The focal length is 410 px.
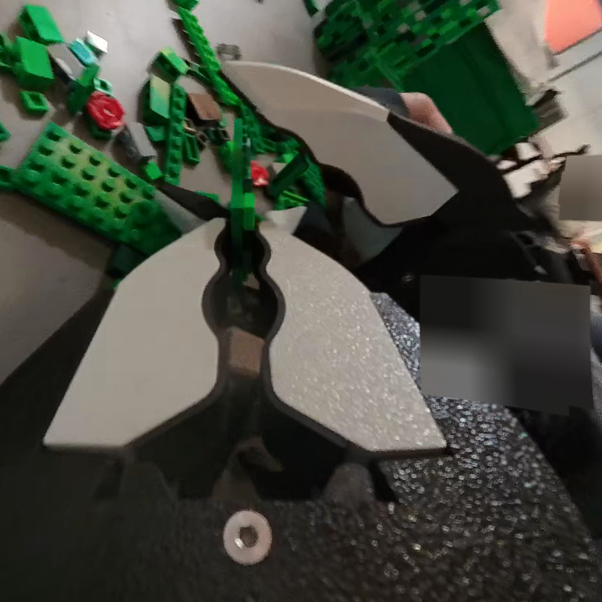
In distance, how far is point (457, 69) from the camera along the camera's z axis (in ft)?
1.607

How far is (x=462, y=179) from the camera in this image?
0.494 feet

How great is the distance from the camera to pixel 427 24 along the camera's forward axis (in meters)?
0.362

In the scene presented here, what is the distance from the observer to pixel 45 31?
0.446 ft

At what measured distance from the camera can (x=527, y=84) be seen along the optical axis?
48.2 cm

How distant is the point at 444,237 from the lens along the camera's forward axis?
6.45 inches

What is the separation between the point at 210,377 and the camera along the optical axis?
0.245ft

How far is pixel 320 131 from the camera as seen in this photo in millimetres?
131

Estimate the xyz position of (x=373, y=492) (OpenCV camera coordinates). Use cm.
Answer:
(1.0, 2.7, 6.6)

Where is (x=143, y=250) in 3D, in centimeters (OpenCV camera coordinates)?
(-6.1, -2.0, 14.7)

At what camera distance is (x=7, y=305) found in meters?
0.111
